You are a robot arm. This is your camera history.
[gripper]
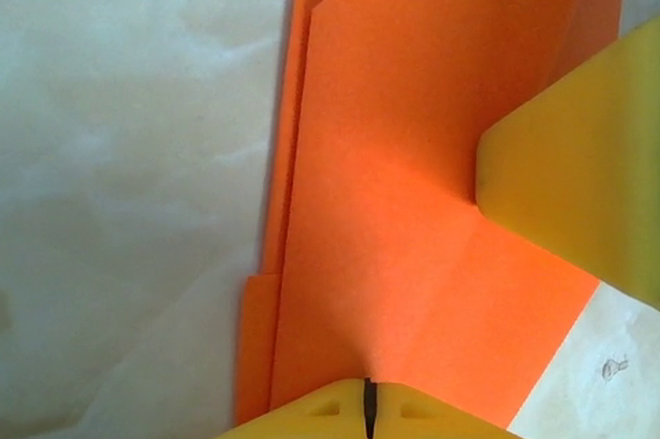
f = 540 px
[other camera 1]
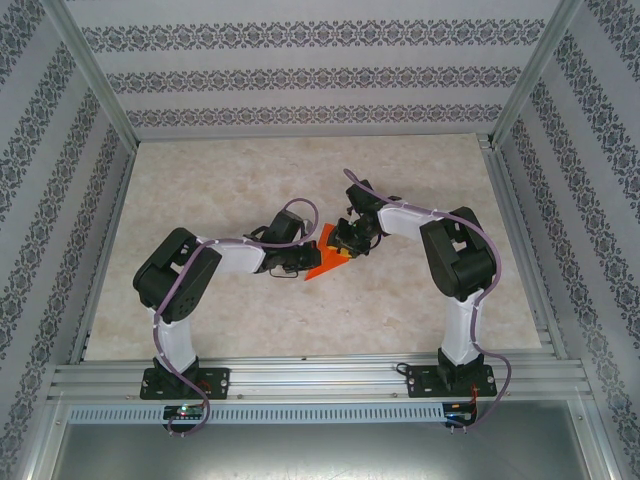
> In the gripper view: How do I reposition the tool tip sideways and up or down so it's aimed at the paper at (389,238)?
Right: 0.003 m, up: 0.026 m
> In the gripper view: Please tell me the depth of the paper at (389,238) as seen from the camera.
0.095 m
